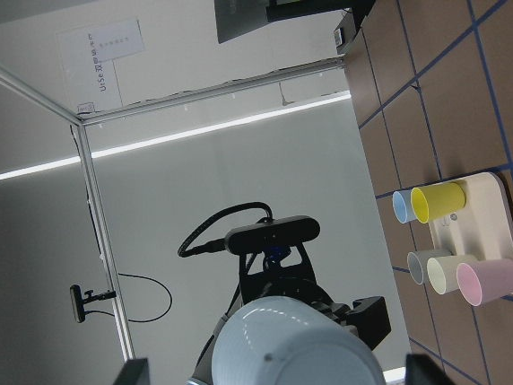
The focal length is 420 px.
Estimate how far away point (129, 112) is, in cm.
144.6
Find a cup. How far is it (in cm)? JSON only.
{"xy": [436, 201], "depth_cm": 83.7}
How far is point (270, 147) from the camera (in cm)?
245.8
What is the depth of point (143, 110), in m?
1.445
